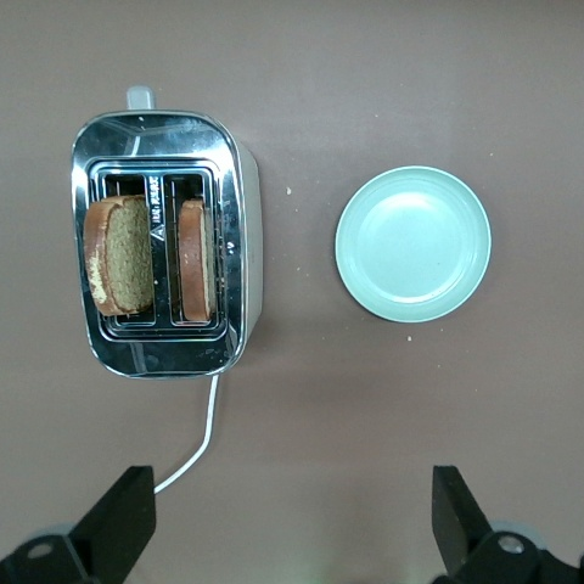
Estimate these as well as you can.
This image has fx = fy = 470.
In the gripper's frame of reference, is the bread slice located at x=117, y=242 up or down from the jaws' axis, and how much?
up: 8.8 centimetres
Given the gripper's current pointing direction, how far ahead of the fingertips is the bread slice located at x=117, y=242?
around 24.6 centimetres
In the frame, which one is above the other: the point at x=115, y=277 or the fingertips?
the point at x=115, y=277
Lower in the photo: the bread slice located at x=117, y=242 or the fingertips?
the fingertips
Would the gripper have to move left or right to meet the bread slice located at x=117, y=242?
left
